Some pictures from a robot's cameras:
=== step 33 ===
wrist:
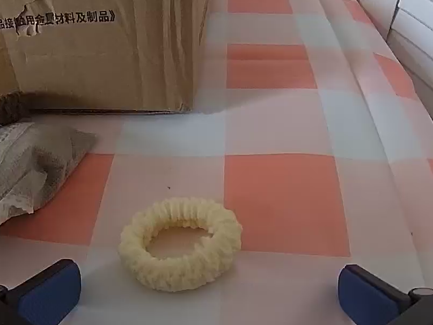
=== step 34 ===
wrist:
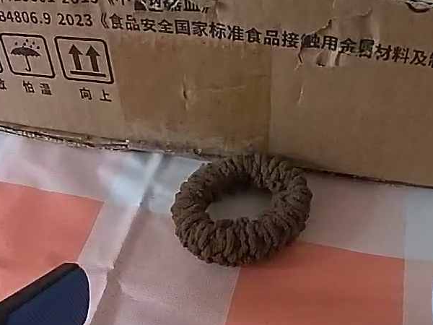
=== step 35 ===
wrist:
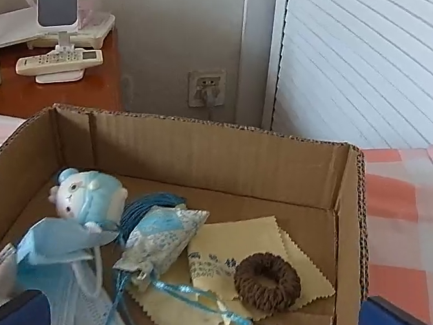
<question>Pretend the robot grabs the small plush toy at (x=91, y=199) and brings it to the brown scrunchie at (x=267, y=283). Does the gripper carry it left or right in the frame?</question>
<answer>right</answer>
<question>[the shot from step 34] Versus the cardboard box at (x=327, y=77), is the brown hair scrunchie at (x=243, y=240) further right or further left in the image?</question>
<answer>left</answer>
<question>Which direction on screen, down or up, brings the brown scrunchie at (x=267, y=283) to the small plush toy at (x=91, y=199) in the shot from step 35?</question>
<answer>up</answer>
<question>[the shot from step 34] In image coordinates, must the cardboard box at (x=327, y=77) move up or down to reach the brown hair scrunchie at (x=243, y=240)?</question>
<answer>down</answer>
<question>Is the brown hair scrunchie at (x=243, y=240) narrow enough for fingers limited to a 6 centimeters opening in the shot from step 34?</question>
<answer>yes</answer>
